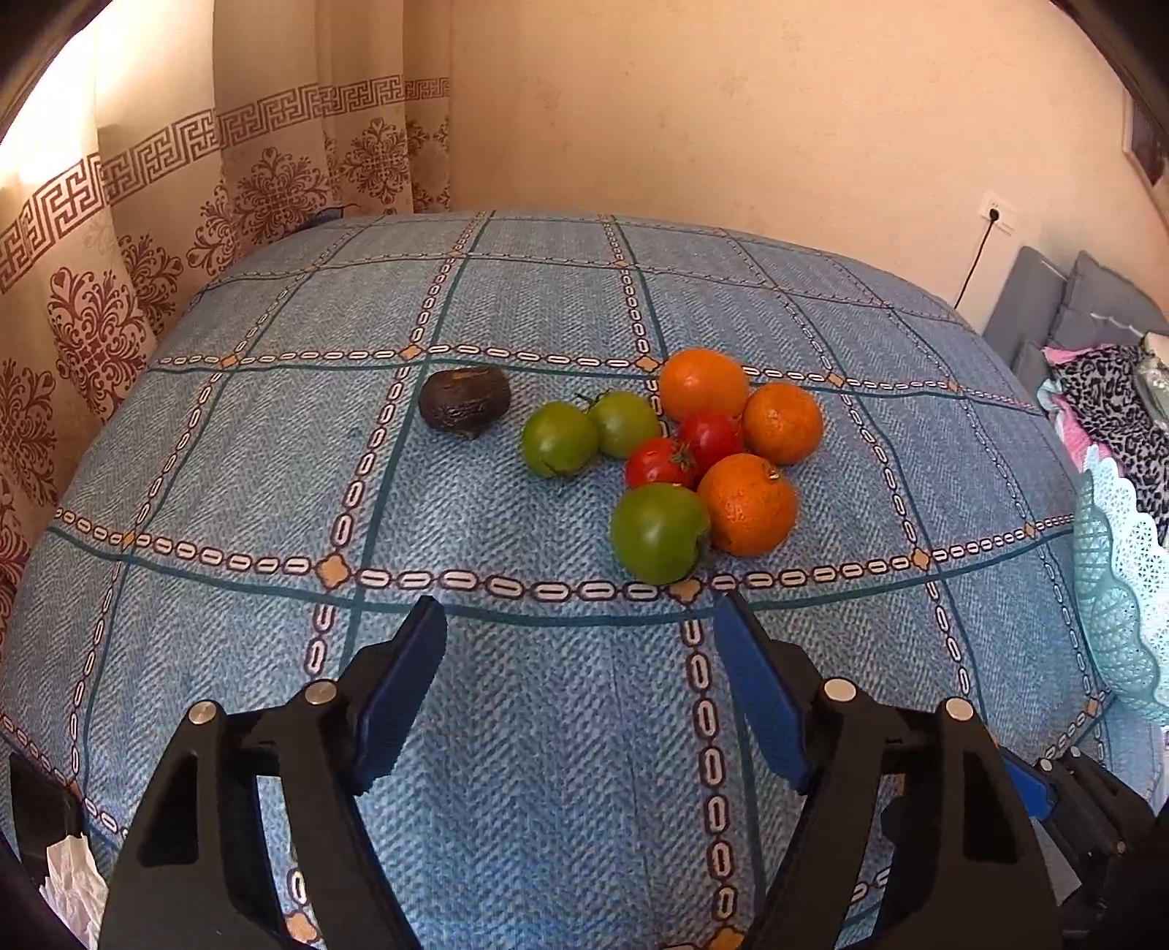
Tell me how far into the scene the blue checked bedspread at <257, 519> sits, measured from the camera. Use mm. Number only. 151
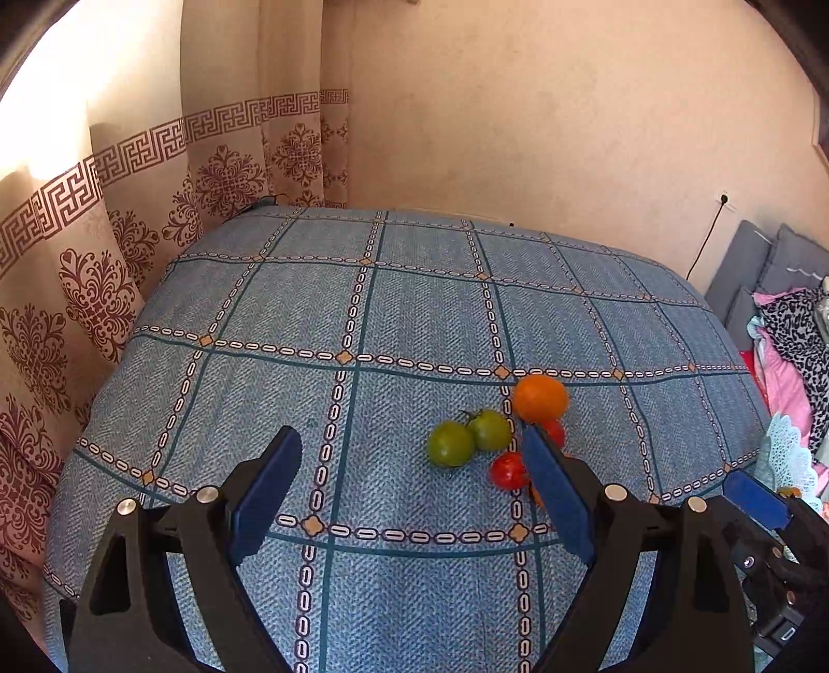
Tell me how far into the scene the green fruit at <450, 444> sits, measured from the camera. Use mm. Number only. 184
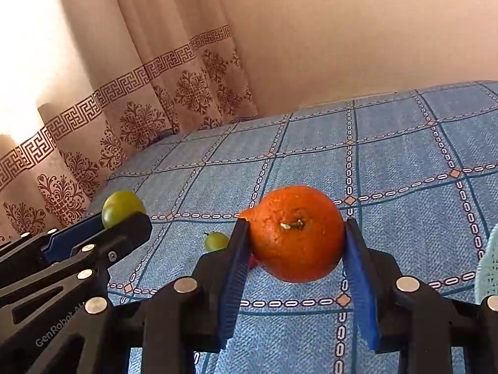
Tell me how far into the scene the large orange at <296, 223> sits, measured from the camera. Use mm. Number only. 104
